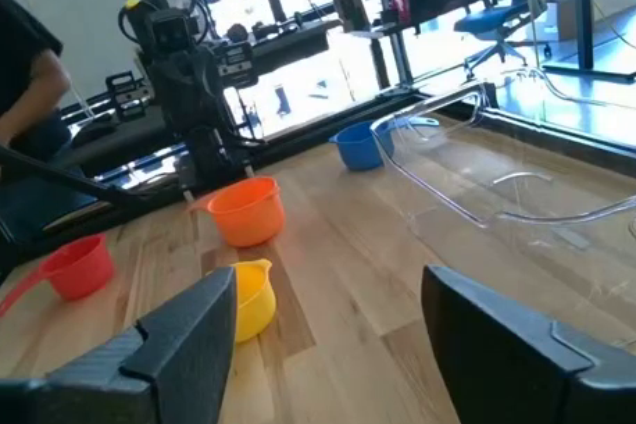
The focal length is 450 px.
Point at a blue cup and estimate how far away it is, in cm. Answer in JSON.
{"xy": [358, 150], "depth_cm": 59.7}
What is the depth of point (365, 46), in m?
3.357
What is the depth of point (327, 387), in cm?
30.9
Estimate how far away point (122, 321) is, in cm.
47.0
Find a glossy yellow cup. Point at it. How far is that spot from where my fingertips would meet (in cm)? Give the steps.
Where the fingertips would meet: at (335, 284), depth ≈ 10.9 cm
Glossy yellow cup: at (257, 300), depth ≈ 36.7 cm
Forward = object depth - fingertip depth = 36.7 - 10.9 = 25.8 cm
Right of the fingertips ≈ -3.9 cm
Down from the fingertips ≈ 5.7 cm
Distance = √(forward² + right² + down²) = √(25.8² + (-3.9)² + 5.7²) = 26.7 cm
